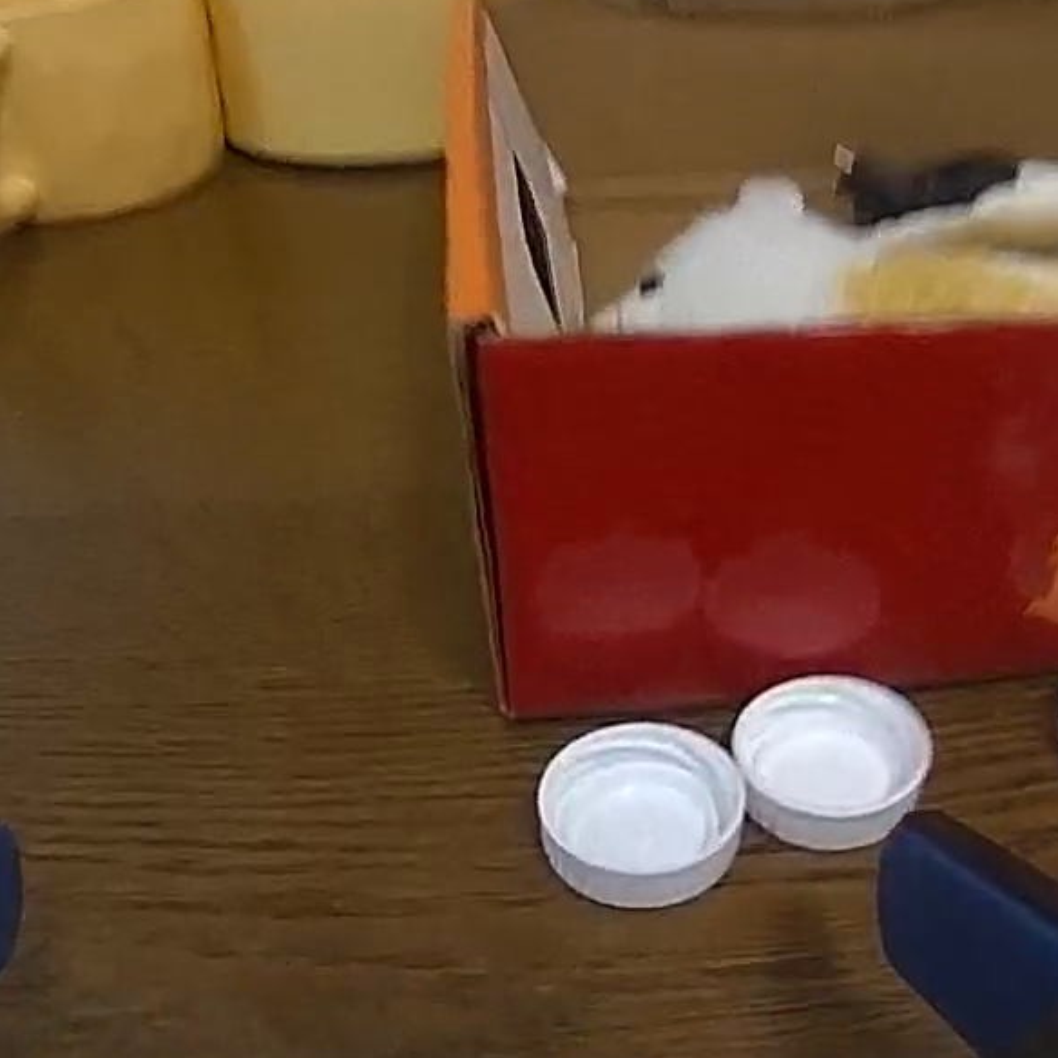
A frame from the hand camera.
The camera depth at the small white bottle cap at [636, 805] is 0.195 meters.
Of the yellow mug and the red cardboard box, the one farther from the camera is the yellow mug.
The span of the small white bottle cap at [636, 805] from edge to edge is 0.030 meters.
